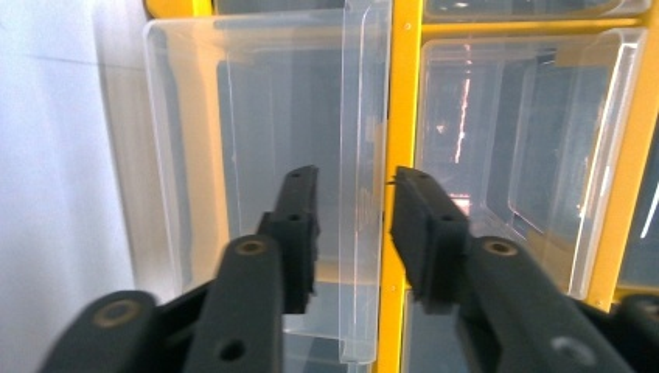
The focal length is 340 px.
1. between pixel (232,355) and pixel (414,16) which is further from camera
pixel (414,16)
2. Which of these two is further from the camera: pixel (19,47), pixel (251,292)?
pixel (19,47)
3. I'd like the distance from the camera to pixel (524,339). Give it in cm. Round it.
5
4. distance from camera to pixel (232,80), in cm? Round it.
16
